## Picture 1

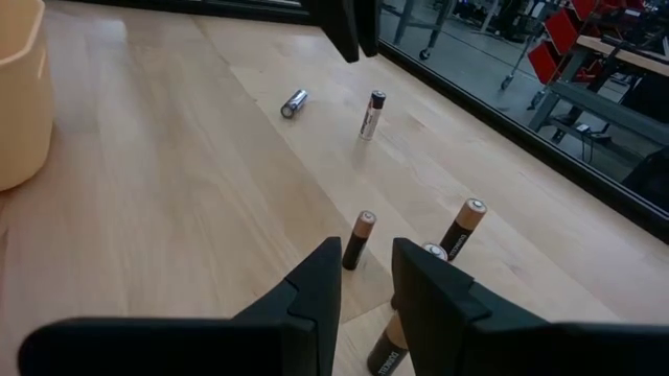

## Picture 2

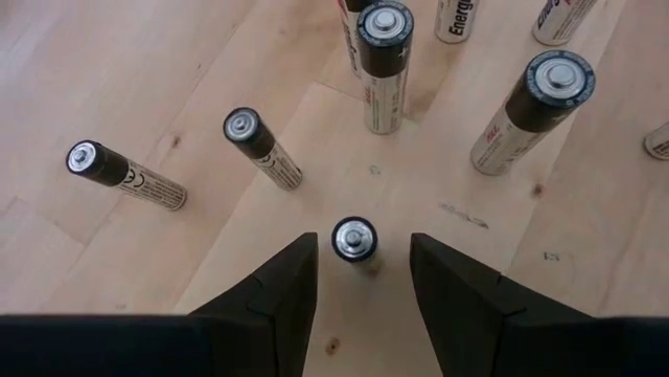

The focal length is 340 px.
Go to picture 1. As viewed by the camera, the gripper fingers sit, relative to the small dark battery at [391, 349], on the left.
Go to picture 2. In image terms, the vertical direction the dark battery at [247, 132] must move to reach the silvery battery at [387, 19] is up.
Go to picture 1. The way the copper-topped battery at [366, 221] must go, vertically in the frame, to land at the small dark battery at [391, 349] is down.
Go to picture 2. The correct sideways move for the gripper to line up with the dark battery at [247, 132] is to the left.
